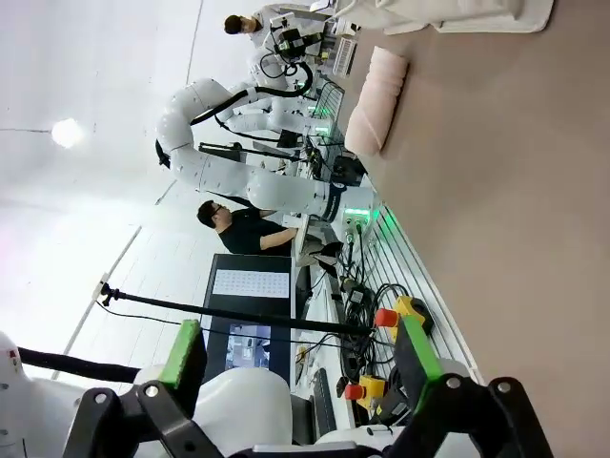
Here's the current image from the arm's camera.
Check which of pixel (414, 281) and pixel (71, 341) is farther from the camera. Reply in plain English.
That would be pixel (71, 341).

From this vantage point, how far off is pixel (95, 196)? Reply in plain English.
I'd estimate 4.17 metres.

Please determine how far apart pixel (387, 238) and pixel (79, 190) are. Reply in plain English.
Roughly 4.78 metres in a straight line.

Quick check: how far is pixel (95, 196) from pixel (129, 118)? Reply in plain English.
It's about 1.23 metres.

